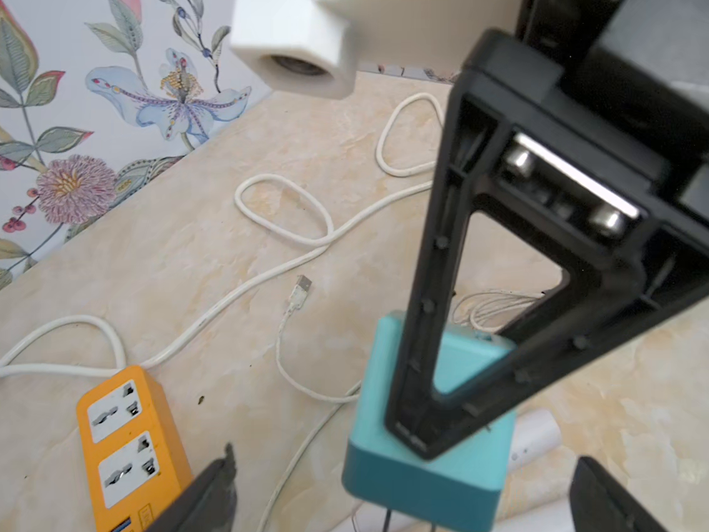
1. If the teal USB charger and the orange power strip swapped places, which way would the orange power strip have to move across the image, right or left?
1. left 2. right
2
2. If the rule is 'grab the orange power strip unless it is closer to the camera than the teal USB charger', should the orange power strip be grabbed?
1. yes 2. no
1
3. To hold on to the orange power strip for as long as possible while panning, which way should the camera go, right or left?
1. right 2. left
2
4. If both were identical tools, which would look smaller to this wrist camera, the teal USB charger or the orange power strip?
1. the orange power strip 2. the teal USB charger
1
